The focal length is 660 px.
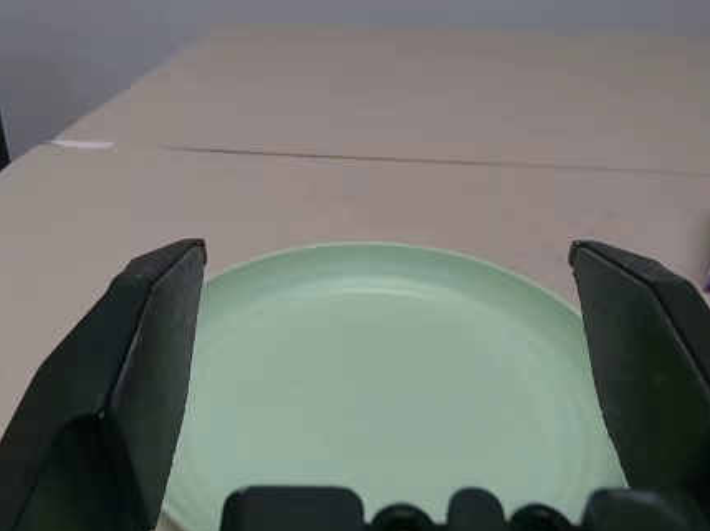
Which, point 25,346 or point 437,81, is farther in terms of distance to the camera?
point 437,81

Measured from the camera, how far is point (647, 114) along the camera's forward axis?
2.001ft

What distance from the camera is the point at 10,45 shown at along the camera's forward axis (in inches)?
58.59

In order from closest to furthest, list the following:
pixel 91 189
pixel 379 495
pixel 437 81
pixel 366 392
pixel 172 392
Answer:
pixel 172 392
pixel 379 495
pixel 366 392
pixel 91 189
pixel 437 81

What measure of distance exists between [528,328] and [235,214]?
8.22 inches

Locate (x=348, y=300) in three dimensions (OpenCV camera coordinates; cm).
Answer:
(-0.3, 1.6, 31.6)

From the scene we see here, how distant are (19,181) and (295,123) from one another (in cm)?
23.4

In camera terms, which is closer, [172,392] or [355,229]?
[172,392]

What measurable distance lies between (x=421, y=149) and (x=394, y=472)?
13.45 inches

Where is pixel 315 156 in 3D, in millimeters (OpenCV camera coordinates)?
(-32, -87, 512)

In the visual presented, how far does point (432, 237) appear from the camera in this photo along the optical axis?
0.39 metres

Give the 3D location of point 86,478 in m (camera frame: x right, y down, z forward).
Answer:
(-0.034, 0.027, 0.082)

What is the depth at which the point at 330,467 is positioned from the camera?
22.8 centimetres

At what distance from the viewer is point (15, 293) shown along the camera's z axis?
1.092ft

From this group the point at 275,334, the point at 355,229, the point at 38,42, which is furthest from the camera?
the point at 38,42

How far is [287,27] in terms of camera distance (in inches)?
39.77

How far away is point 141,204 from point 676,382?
1.280ft

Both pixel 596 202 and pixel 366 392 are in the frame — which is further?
pixel 596 202

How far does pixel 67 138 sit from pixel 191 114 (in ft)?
0.37

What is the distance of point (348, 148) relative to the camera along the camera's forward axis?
52.7 centimetres

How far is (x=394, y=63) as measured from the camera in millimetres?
783

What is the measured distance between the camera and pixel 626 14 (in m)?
1.35

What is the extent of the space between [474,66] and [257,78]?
260mm
